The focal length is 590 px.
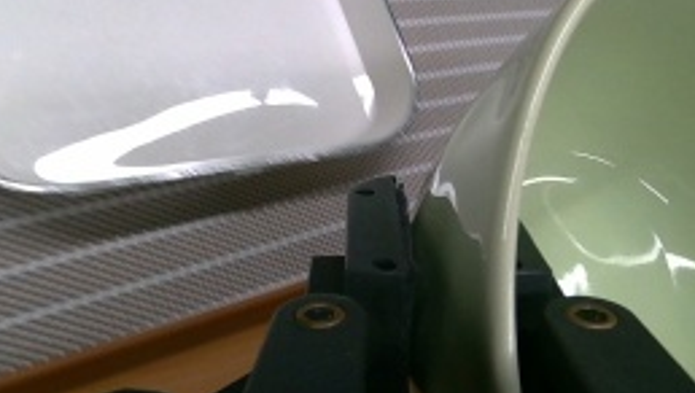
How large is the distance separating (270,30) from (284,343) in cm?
17.0

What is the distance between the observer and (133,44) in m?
0.190

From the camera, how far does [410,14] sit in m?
0.250

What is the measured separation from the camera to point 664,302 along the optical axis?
0.126 m

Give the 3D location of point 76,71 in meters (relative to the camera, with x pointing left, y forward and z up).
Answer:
(0.079, 0.178, 0.037)

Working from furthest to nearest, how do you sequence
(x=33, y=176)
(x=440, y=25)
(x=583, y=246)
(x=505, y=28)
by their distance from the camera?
(x=505, y=28) → (x=440, y=25) → (x=33, y=176) → (x=583, y=246)

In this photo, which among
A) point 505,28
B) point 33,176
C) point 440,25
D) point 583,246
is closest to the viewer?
point 583,246

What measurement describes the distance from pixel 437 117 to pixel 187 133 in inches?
3.94

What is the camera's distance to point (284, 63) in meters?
0.213

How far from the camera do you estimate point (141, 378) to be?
151mm

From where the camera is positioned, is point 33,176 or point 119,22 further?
point 119,22

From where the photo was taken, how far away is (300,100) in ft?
0.688

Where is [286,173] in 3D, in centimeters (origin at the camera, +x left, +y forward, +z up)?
(2.0, 19.8, 0.7)

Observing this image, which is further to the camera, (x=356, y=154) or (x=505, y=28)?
(x=505, y=28)

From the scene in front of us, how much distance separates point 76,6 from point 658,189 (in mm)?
172

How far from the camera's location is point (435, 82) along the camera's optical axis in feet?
0.795

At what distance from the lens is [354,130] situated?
21.6cm

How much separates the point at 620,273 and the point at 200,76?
14.0 cm

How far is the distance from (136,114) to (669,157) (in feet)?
0.480

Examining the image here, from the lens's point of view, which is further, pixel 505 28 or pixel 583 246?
pixel 505 28

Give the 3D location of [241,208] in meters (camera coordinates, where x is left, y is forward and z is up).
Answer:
(0.033, 0.186, -0.004)

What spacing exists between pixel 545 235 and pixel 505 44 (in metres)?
0.164

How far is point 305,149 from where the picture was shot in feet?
0.626
